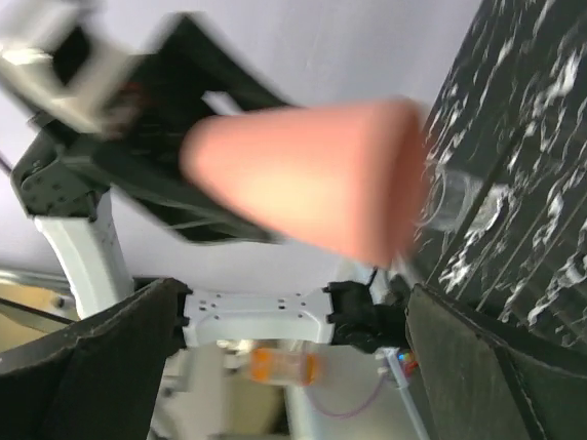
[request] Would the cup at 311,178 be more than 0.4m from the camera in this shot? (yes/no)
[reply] No
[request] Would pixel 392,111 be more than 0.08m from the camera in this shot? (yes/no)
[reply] Yes
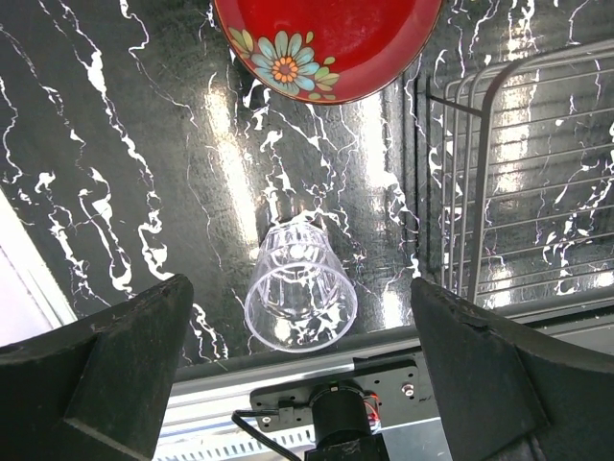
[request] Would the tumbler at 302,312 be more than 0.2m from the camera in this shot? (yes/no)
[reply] Yes
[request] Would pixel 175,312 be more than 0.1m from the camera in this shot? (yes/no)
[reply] Yes
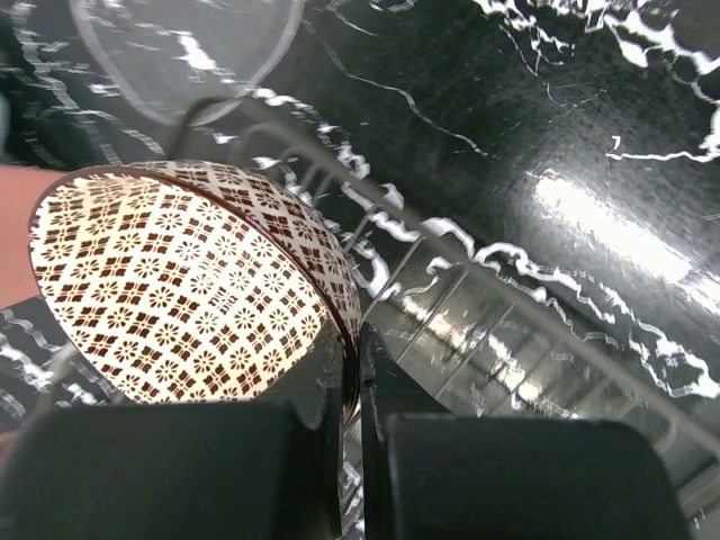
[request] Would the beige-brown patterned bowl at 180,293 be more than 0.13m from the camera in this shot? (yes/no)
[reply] Yes
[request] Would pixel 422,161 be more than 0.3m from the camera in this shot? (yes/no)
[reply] No
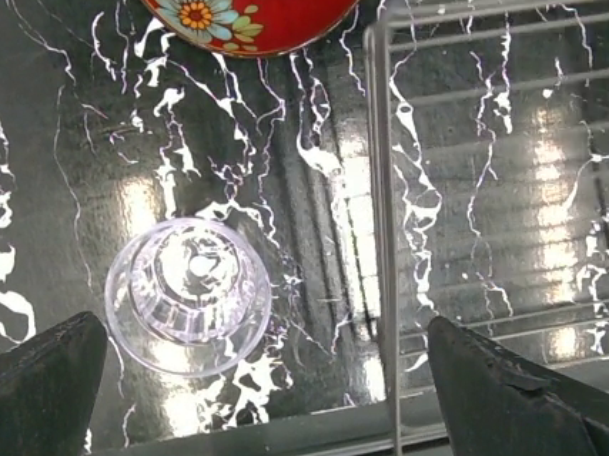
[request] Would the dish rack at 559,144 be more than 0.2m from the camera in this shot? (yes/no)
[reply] Yes
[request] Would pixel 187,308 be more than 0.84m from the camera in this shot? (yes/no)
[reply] No
